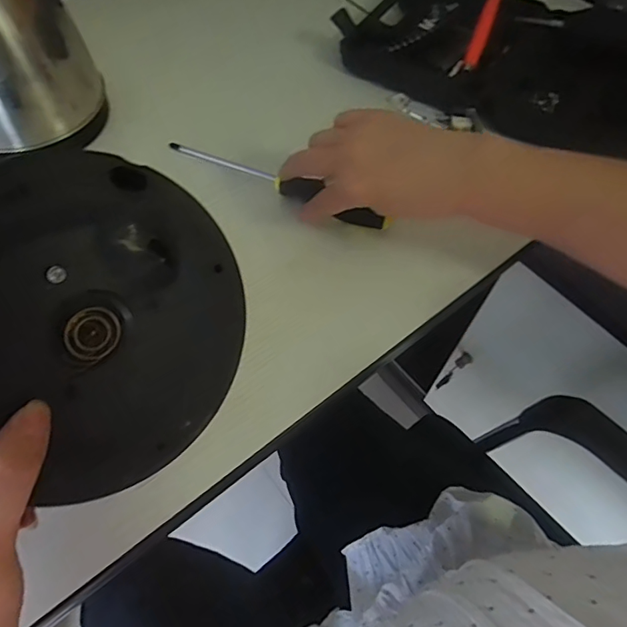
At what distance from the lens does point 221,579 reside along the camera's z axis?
57.8 centimetres

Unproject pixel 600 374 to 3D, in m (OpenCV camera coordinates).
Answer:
(0.371, 0.079, 0.639)

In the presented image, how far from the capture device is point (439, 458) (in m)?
0.602

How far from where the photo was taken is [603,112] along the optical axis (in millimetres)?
476

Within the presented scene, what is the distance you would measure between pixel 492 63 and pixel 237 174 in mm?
309

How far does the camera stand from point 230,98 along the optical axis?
2.154 ft

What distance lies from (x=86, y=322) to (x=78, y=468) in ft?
0.216

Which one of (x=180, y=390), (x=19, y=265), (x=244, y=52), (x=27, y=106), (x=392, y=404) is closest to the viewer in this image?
(x=19, y=265)

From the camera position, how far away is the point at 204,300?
0.245m

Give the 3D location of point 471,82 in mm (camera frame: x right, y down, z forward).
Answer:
(165, -241, 509)

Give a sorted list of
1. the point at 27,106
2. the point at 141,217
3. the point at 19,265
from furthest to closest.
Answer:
the point at 27,106 → the point at 141,217 → the point at 19,265

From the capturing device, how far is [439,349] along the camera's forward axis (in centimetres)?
101.3

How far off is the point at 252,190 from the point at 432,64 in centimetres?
24.6

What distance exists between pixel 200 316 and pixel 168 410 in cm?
4.9

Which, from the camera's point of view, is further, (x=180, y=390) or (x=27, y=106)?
(x=27, y=106)

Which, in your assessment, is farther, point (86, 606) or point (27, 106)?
point (86, 606)

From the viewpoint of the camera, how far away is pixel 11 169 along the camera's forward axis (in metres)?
0.181

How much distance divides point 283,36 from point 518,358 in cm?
55.1

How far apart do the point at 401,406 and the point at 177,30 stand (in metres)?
0.846

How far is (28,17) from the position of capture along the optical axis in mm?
396

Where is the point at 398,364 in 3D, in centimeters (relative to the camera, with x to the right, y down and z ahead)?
(18.5, 10.9, 106.9)

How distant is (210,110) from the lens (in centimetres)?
66.6

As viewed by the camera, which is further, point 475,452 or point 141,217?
point 475,452
